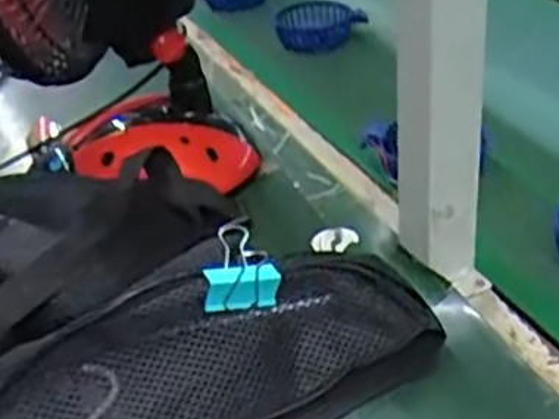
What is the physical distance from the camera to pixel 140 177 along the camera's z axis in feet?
1.941

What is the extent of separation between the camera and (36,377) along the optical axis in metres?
0.430

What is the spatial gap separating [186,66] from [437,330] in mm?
332

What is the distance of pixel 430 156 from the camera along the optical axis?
496 mm

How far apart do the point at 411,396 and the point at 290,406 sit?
0.070m

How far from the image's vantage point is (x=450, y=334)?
499mm

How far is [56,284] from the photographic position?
523mm

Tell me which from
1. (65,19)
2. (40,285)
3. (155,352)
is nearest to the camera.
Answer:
(155,352)

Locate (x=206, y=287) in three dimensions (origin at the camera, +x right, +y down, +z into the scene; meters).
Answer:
(-0.039, 0.042, 0.447)

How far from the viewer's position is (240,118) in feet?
2.534

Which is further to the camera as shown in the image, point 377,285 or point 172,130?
point 172,130

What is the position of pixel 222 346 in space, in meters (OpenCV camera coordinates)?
(-0.031, 0.076, 0.458)

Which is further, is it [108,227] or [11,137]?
[11,137]

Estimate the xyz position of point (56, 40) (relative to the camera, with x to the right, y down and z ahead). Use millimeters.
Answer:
(-162, -123, 607)

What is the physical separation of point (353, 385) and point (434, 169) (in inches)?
5.53

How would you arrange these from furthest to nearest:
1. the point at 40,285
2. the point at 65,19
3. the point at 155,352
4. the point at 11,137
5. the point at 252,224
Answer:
the point at 11,137, the point at 252,224, the point at 65,19, the point at 40,285, the point at 155,352

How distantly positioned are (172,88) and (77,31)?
0.120 metres

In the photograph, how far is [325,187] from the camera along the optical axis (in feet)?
2.153

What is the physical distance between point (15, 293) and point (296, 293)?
180mm

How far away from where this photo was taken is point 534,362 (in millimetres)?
479

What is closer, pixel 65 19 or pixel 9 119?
pixel 65 19

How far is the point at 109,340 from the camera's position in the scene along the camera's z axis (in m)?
0.439
